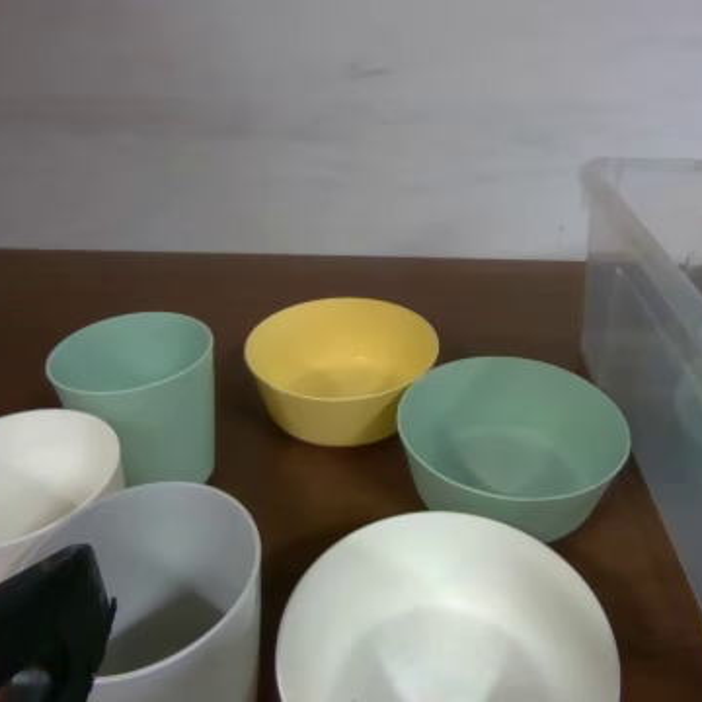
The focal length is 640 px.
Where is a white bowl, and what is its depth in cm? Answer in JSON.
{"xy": [441, 613], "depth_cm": 27.4}
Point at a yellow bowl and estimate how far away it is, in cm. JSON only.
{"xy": [342, 350], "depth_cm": 44.7}
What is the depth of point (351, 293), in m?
0.56
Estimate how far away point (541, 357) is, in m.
0.47
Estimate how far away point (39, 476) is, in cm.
29.5
